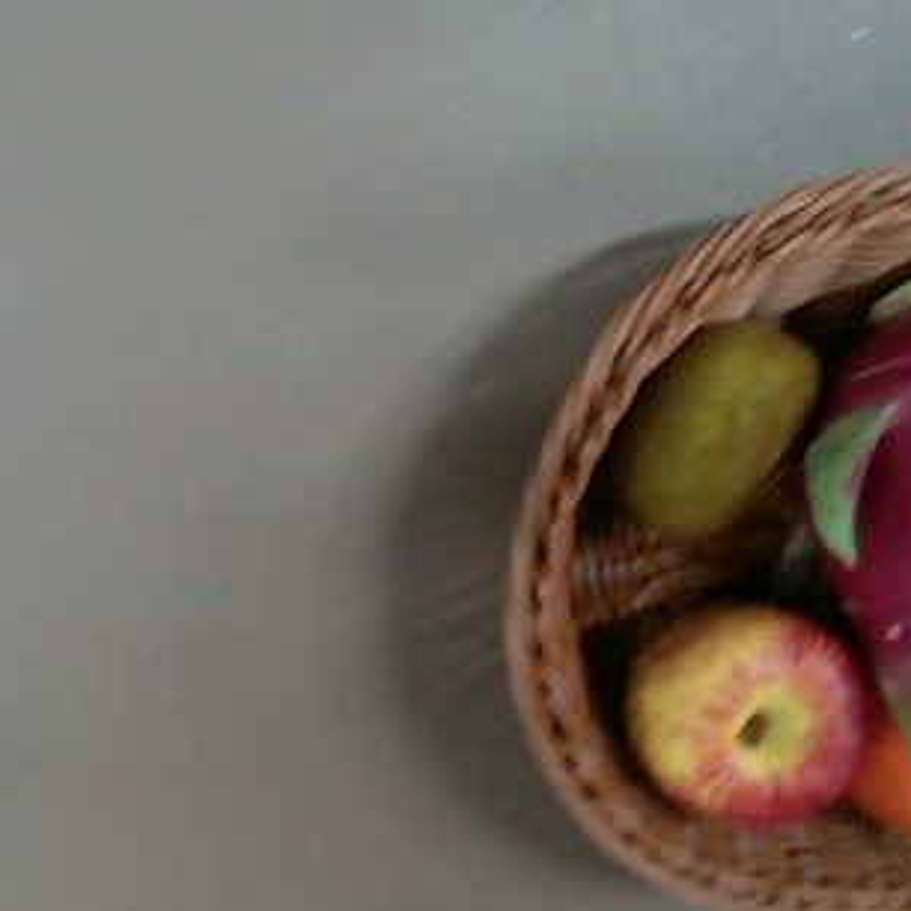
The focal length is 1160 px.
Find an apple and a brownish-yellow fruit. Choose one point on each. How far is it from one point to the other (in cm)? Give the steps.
Apple: at (745, 698), depth: about 34.9 cm
Brownish-yellow fruit: at (727, 406), depth: about 33.2 cm
Gap in the image plane: about 8.7 cm
Depth gap = 34.9 - 33.2 = 1.7 cm
Distance = sqrt(gap in the image plane^2 + depth gap^2) = sqrt(8.7^2 + 1.7^2) = 8.9 cm
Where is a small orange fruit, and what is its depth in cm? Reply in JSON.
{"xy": [891, 787], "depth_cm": 36.8}
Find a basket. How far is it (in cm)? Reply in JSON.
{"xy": [811, 257], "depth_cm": 34.4}
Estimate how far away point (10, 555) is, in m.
0.390
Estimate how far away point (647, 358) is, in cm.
32.5
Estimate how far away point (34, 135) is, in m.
0.357
